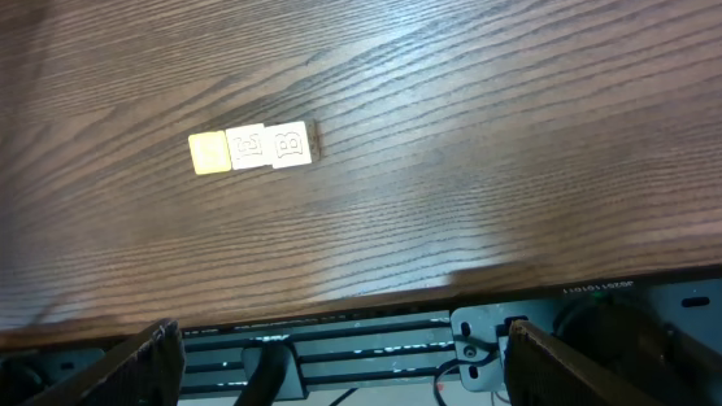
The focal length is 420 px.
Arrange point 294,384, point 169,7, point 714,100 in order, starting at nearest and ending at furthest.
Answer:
1. point 714,100
2. point 169,7
3. point 294,384

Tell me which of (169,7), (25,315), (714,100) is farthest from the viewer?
(25,315)

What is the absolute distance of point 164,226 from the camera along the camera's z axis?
361 millimetres

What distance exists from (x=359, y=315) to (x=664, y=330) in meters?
0.217

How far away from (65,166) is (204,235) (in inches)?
5.65

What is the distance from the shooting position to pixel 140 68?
33.0 cm

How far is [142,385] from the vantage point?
7.6cm

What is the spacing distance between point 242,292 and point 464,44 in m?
0.267

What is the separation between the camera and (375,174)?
32.2 centimetres

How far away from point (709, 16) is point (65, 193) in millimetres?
508

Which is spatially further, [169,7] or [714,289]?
[169,7]

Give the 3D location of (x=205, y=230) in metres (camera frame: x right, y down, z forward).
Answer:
(-0.133, 0.023, 0.355)

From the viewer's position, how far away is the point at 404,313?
0.318 meters

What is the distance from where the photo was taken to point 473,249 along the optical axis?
324 millimetres

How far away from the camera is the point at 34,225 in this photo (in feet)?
1.252

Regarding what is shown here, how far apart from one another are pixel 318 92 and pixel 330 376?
0.229m

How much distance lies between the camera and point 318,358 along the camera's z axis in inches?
13.77

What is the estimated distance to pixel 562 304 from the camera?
27.4cm

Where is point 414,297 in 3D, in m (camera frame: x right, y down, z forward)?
(0.041, 0.073, 0.328)

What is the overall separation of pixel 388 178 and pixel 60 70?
293 millimetres

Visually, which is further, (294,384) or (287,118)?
(294,384)

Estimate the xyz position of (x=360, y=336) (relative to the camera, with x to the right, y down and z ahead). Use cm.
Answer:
(-0.1, 10.5, 33.6)

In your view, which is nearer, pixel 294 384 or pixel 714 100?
pixel 714 100
